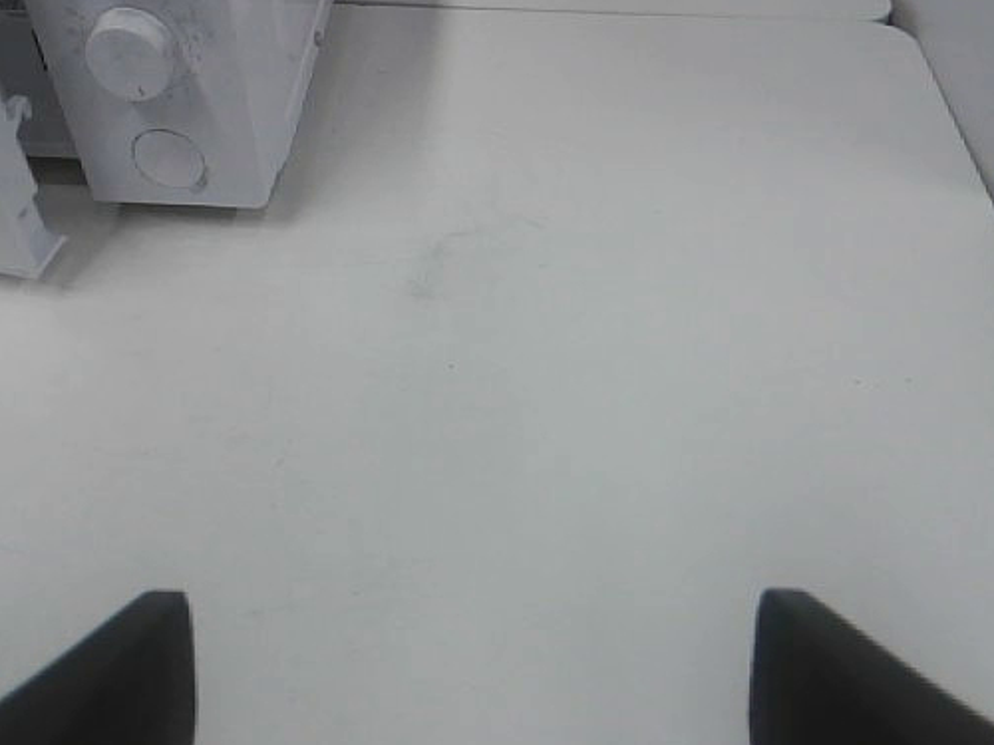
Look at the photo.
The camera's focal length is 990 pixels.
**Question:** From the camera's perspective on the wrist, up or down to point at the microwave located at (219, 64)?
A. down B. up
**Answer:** B

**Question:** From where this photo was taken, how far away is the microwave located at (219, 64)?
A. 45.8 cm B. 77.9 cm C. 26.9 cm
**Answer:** A

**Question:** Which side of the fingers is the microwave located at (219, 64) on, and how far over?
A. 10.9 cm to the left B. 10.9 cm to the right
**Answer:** A

